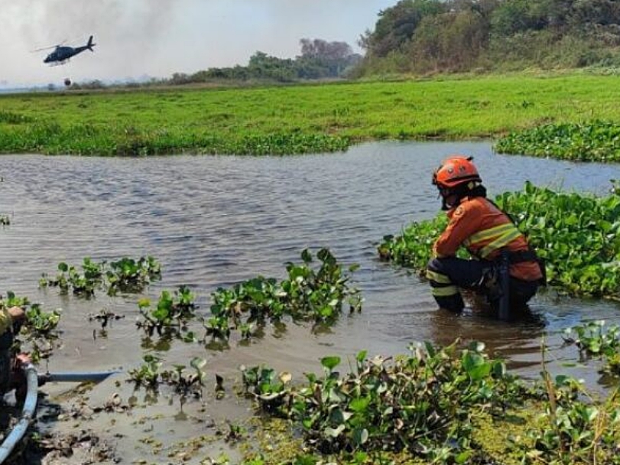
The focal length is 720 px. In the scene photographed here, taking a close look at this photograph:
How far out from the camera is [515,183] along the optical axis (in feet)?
52.6

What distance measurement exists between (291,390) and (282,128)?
24928 millimetres

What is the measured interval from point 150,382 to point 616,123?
1916cm

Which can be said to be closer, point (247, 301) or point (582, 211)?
point (247, 301)

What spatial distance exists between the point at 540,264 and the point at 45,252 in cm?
733

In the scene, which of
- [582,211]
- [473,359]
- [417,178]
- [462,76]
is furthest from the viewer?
[462,76]

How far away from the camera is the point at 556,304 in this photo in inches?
316

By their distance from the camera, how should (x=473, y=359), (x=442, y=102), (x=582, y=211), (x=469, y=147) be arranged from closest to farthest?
(x=473, y=359)
(x=582, y=211)
(x=469, y=147)
(x=442, y=102)

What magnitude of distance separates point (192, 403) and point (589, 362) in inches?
133

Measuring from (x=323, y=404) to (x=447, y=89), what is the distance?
38.6 m

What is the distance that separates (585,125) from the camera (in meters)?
21.6

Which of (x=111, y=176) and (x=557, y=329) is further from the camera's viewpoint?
(x=111, y=176)

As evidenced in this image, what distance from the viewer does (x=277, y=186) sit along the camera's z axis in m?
16.9

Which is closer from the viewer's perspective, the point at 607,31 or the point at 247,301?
the point at 247,301

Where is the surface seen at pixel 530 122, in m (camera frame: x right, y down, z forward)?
(7.97, -3.98, 26.56)

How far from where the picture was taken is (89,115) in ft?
126

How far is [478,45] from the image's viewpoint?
80.8 metres

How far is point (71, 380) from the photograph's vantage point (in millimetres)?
6076

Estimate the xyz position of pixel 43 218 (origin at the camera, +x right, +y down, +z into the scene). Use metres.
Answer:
(-5.18, -0.28, 13.82)

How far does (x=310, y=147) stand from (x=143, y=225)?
11947 millimetres

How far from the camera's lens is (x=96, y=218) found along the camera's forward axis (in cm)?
1375

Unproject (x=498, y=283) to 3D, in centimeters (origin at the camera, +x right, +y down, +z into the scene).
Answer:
(193, 52, 752)

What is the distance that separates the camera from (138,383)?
237 inches
